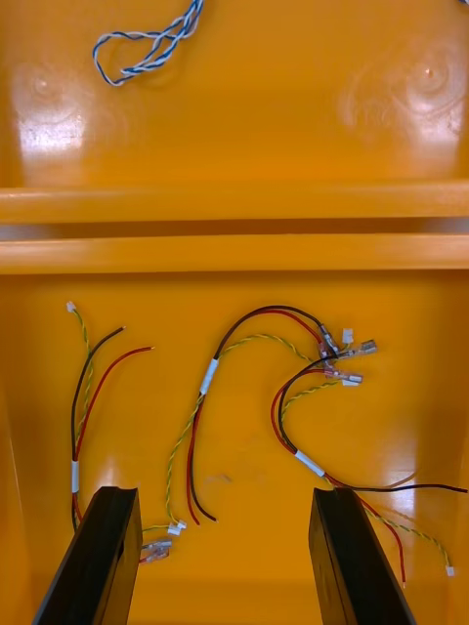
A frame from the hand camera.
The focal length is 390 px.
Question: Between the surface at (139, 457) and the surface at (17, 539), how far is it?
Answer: About 110mm

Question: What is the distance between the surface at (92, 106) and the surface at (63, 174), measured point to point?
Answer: About 40mm

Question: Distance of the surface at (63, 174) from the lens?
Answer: About 219mm

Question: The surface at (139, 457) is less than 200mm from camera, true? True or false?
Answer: False

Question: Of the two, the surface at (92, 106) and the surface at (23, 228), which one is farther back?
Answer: The surface at (92, 106)

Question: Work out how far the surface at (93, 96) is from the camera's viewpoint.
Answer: About 209mm

